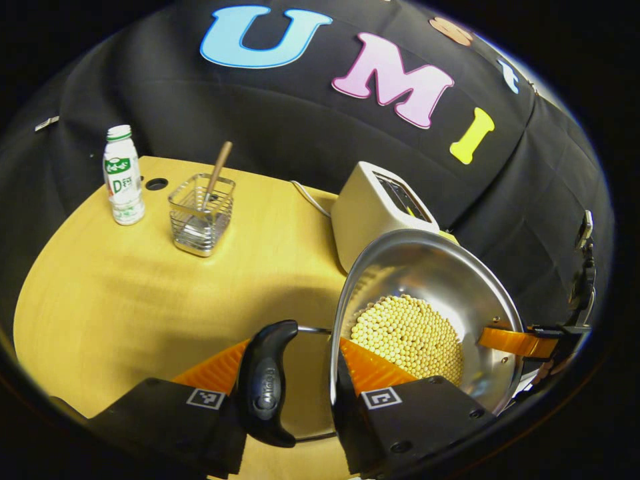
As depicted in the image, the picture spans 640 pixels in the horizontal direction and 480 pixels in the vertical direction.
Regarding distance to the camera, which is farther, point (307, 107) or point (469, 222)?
point (469, 222)

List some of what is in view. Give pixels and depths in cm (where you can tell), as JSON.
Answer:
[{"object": "black side handle", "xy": [266, 379], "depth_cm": 7.7}, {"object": "wire utensil holder", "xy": [201, 213]}, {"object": "steel pot", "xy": [433, 280], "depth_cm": 23.7}, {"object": "drink bottle", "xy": [123, 175], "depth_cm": 20.6}]

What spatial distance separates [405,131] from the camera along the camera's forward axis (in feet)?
1.899

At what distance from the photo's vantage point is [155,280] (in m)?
0.235

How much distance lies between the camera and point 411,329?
20.0cm

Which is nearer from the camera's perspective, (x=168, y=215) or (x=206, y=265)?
(x=206, y=265)

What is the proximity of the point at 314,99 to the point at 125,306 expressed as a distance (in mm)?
678

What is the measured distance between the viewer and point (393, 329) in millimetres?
195

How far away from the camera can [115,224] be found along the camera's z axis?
254 mm

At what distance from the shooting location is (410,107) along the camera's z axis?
50.6 centimetres

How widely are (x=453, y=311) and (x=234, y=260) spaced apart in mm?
338

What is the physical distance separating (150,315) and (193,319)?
0.201 feet

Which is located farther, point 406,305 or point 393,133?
point 393,133

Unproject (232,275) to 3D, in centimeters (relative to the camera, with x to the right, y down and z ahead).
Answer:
(-13.1, 6.0, 30.3)

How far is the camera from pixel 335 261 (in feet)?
1.374

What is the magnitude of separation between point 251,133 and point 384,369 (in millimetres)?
667

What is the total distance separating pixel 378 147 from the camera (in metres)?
0.626

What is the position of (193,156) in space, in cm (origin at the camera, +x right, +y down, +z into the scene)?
(-39.0, -30.5, 54.5)
